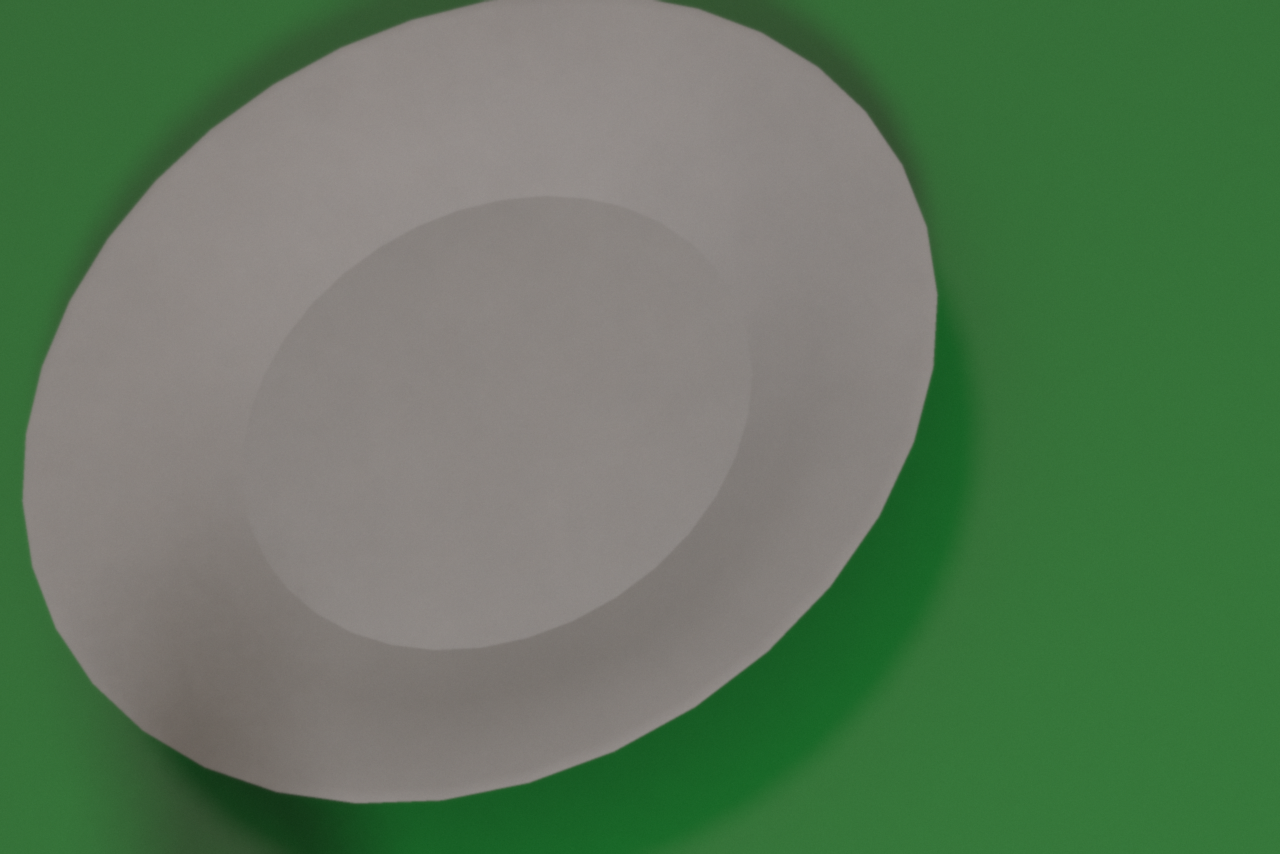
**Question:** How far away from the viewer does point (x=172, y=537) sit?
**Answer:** 677 millimeters

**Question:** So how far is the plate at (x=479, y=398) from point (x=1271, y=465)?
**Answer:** 173 millimeters

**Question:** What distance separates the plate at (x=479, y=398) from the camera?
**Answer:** 682 millimeters

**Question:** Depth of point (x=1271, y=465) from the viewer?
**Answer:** 622 millimeters

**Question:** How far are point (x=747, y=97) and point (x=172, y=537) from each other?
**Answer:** 159 millimeters

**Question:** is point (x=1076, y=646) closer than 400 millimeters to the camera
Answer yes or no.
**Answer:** No

